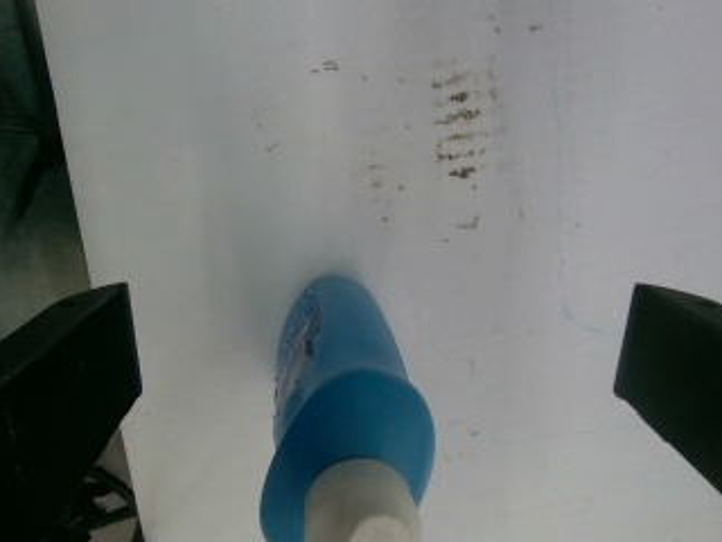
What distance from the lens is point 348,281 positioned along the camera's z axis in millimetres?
308

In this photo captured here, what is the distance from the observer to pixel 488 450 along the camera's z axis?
34.7 cm

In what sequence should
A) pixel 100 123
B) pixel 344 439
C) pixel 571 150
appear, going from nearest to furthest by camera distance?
pixel 344 439, pixel 100 123, pixel 571 150

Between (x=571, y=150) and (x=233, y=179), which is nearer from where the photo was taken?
(x=233, y=179)

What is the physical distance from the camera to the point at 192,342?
30.9 cm

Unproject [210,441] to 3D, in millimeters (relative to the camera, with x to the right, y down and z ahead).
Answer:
(-101, 114, 322)

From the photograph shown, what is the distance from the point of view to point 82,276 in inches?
15.26

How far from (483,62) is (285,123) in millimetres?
125

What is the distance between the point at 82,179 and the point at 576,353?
1.105ft

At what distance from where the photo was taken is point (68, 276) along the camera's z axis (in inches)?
15.05

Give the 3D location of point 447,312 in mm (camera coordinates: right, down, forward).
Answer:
(56, 27, 325)

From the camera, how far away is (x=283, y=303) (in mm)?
311

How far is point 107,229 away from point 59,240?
0.131 meters

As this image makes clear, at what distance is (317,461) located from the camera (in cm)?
15.1

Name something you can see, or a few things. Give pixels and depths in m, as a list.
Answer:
- bottle (350, 385): 0.163 m

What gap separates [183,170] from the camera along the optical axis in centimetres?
29.0

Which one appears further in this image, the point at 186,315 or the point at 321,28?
the point at 186,315

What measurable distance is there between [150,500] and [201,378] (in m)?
0.096
